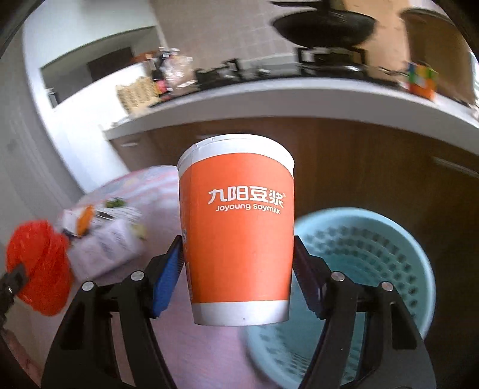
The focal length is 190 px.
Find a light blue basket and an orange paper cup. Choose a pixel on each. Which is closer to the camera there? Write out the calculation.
Light blue basket: pixel (377, 269), depth ≈ 24.4 cm
Orange paper cup: pixel (239, 230), depth ≈ 8.8 cm
Compare the depths: 8.8 < 24.4
Closer: orange paper cup
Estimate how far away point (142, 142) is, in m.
0.577
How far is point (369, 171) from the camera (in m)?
0.276
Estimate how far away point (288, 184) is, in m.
0.107
